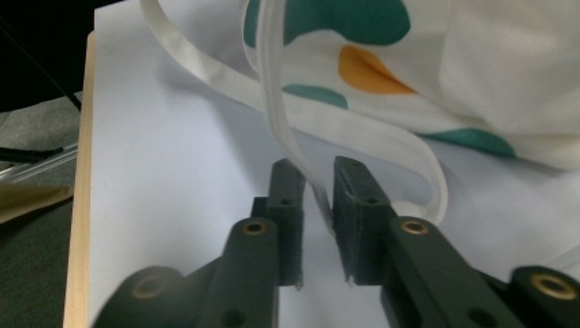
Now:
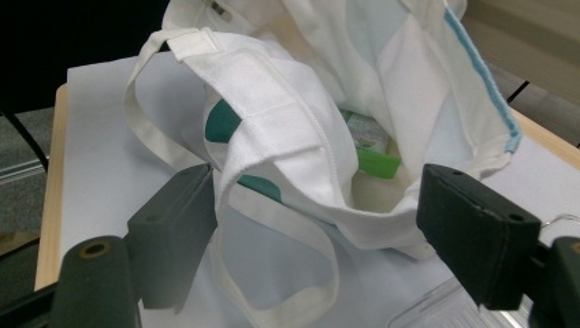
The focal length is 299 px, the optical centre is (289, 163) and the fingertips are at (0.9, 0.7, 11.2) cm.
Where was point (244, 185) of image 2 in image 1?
[299, 94]
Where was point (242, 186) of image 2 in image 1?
[297, 97]
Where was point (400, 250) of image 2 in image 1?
[533, 160]
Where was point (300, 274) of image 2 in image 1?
[385, 189]
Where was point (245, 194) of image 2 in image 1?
[301, 106]
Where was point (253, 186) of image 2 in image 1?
[311, 94]
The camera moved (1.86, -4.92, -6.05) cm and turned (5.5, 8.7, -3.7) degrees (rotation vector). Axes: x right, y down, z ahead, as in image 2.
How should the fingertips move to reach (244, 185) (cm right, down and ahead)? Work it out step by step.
Match in image 1: (299, 94)
Lens distortion: small
Without the rotation = (299, 94) rotated by (-5.5, -8.7, 3.7) degrees = (257, 123)
Shift in y = 123 - 185 = -62 px
Pixels from centre = 123 - 163 = -40 px
Depth = (focal length × move down - pixels from centre × move ahead) / shift = (299 × (-4.92) - (-40) × (-6.05)) / (-62) = (-1471.08 - 242) / (-62) = -1713.08 / (-62) = 27.6 cm
Right of the camera = (x - centre x) × depth / focal length = (244 - 289) × 27.6 / 299 = -4.2 cm
Down from the camera = (y - centre y) × depth / focal length = (185 - 163) × 27.6 / 299 = 2.0 cm
Offset = (right, down, depth) - fingertips = (-4.2, 2.0, 27.6) - (0.9, 0.7, 11.2) = (-5.1, 1.3, 16.4) cm
Would the fingertips close on that exact spot? no
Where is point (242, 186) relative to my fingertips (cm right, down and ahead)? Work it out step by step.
Match in image 1: (297, 97)
Lens distortion: small
Without the rotation = (297, 97) rotated by (-5.5, -8.7, 3.7) degrees = (255, 125)
Shift in y = 125 - 186 = -61 px
Pixels from centre = 125 - 163 = -38 px
Depth = (focal length × move down - pixels from centre × move ahead) / shift = (299 × (-4.92) - (-38) × (-6.05)) / (-61) = (-1471.08 - 229.9) / (-61) = -1700.98 / (-61) = 27.9 cm
Right of the camera = (x - centre x) × depth / focal length = (242 - 289) × 27.9 / 299 = -4.4 cm
Down from the camera = (y - centre y) × depth / focal length = (186 - 163) × 27.9 / 299 = 2.1 cm
Offset = (right, down, depth) - fingertips = (-4.4, 2.1, 27.9) - (0.9, 0.7, 11.2) = (-5.3, 1.4, 16.7) cm
Would the fingertips close on that exact spot? no
